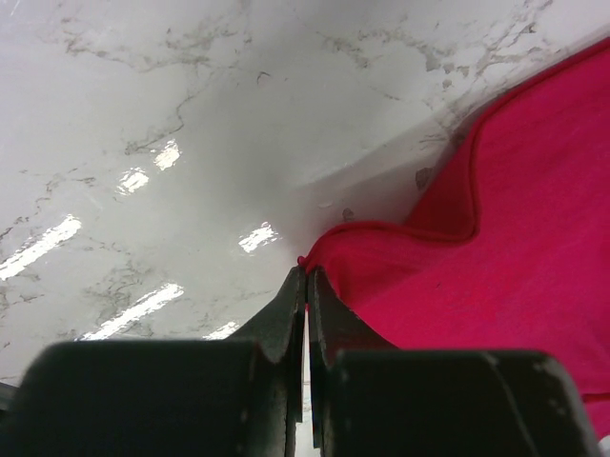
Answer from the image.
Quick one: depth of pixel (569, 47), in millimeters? From the lens, pixel (569, 47) is about 128 millimeters away.
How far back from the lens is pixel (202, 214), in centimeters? Measured from the camera, pixel (202, 214) is 14.1 centimeters away.
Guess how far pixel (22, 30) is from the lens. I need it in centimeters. In this image, the depth of pixel (22, 30) is roughly 9.3 centimeters.
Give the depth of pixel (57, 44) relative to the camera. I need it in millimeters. Seen from the camera, pixel (57, 44) lies at a depth of 96 millimeters.
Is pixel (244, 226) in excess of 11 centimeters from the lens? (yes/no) yes
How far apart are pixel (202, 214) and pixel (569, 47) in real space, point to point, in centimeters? The real-world distance between pixel (202, 214) and pixel (569, 47) is approximately 14.3 centimeters.
